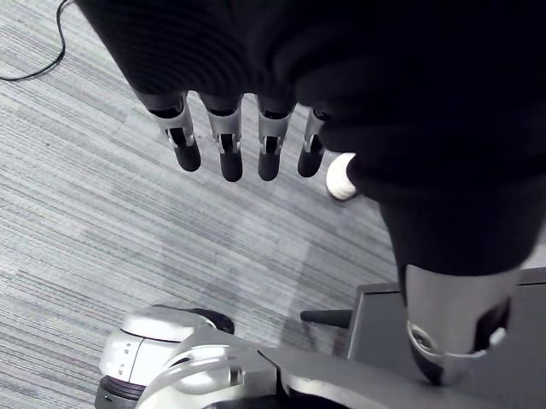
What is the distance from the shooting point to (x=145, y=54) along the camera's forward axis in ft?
0.198

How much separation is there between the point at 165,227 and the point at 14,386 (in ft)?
1.257

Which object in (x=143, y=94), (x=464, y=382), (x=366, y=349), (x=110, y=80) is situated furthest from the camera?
(x=110, y=80)

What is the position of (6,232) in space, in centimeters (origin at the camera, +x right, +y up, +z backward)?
(-53.5, -3.6, -49.3)

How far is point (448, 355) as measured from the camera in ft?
0.211

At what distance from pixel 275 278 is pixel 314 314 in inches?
5.29

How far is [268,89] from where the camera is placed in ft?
0.248

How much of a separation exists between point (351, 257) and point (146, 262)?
0.550 metres

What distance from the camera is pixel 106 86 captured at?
2.083 feet

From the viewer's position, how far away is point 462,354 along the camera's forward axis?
0.206ft

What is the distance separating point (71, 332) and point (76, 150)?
0.386 m

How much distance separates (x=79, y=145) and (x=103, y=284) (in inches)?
12.48

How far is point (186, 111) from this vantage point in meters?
0.111

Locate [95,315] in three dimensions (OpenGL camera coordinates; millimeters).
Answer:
(-378, -208, -523)

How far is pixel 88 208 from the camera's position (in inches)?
22.09

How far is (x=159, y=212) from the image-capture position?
0.613m

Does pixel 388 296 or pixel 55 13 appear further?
pixel 55 13

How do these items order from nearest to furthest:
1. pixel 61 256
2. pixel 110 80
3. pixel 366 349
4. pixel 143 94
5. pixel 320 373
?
pixel 320 373 → pixel 143 94 → pixel 366 349 → pixel 61 256 → pixel 110 80

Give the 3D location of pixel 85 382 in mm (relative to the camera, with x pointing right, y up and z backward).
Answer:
(-379, -326, -493)

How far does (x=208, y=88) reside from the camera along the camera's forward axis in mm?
73

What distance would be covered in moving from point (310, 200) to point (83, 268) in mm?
571

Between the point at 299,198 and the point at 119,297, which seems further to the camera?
the point at 299,198

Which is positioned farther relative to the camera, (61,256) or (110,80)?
(110,80)
